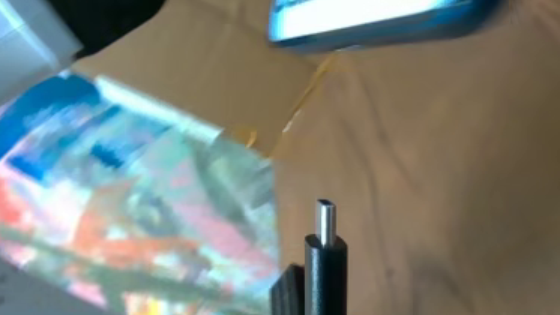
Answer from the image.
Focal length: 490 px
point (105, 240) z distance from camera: 108 cm.
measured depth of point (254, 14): 83 cm.
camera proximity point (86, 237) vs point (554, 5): Point (554, 5).
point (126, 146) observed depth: 96 cm.
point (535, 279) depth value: 32 cm.
